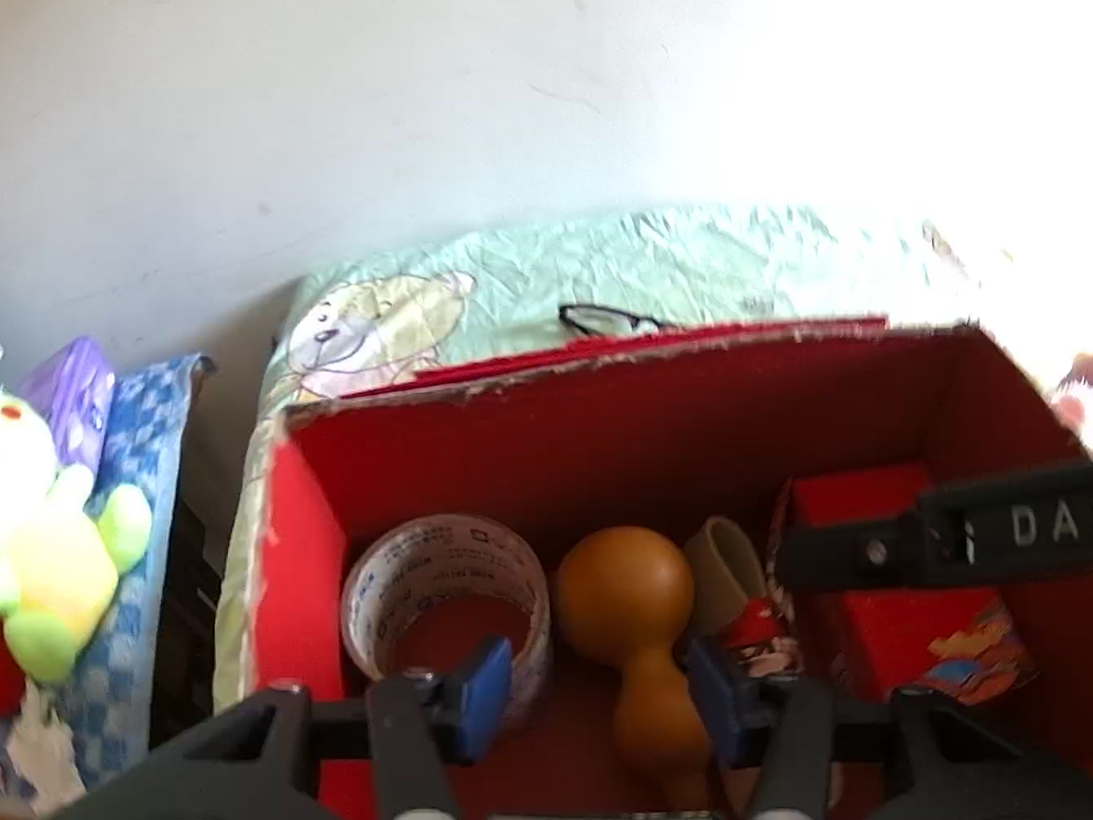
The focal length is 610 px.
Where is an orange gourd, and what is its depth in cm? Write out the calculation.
Location: (626, 582)
Edges: (617, 527), (643, 774)
Apparent span = sqrt((643 - 617)^2 + (774 - 527)^2) = 248 px
True span: about 9.7 cm
Distance = focal length * true span / apparent span = 610 * 9.7 / 248 = 23.9 cm
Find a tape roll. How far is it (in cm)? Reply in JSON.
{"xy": [445, 556], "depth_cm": 26.6}
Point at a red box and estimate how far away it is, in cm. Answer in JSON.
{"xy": [875, 641], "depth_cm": 23.0}
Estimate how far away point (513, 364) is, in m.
0.207
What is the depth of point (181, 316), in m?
0.498
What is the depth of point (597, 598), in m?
0.228
